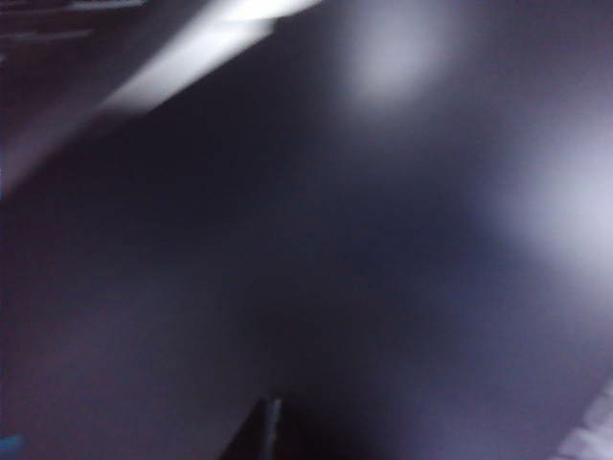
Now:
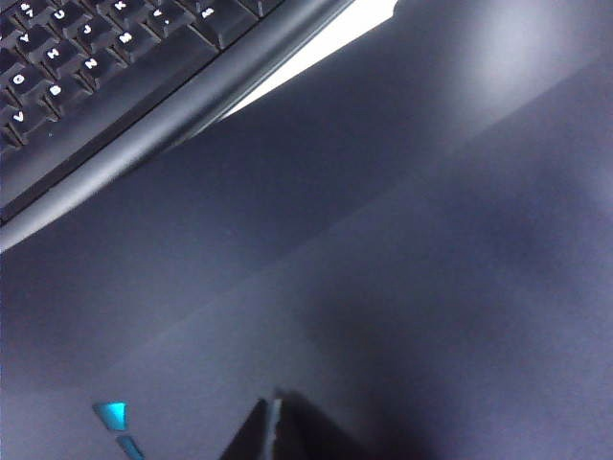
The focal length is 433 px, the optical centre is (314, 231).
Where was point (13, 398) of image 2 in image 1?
out of view
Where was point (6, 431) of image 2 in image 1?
out of view
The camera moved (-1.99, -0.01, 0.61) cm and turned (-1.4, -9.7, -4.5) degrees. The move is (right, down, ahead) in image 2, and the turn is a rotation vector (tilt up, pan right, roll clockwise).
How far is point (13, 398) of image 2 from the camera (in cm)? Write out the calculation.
In image 1: out of view, so can't triangulate
Depth ≈ 12.4 cm
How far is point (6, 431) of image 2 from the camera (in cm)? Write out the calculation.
In image 1: out of view, so can't triangulate
Depth ≈ 12.1 cm
